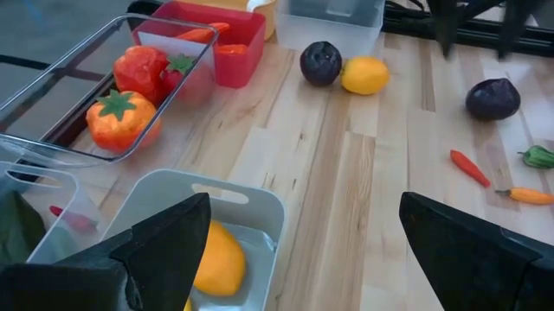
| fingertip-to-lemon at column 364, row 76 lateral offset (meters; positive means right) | 0.12 |
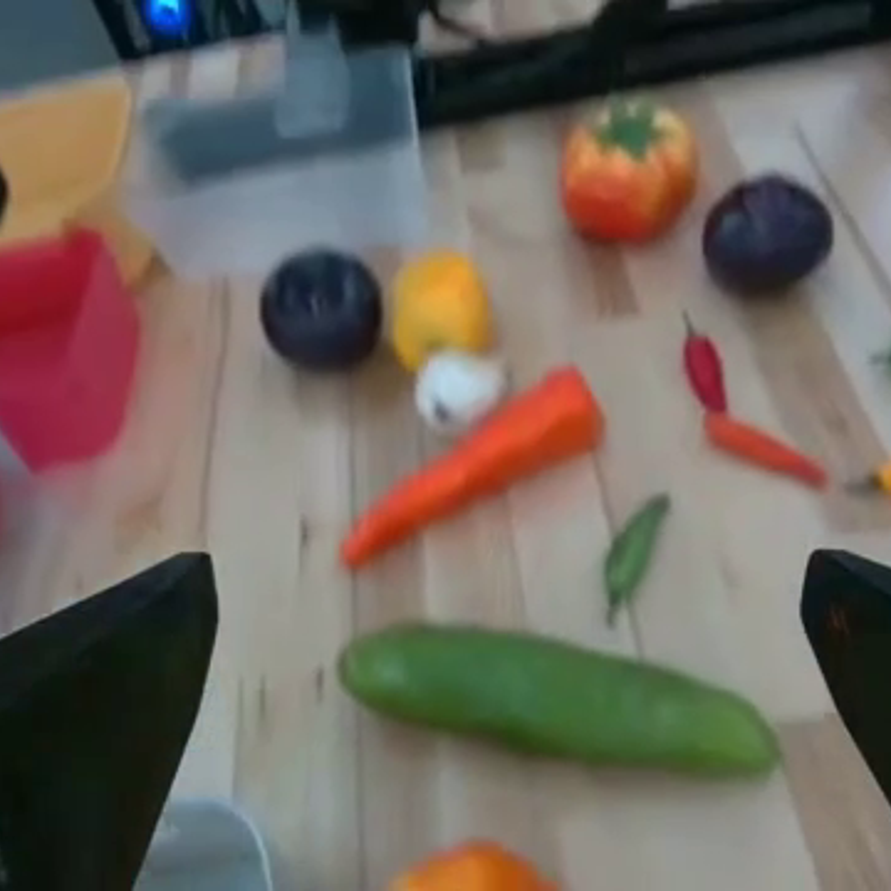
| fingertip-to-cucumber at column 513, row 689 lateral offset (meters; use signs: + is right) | 0.02 |
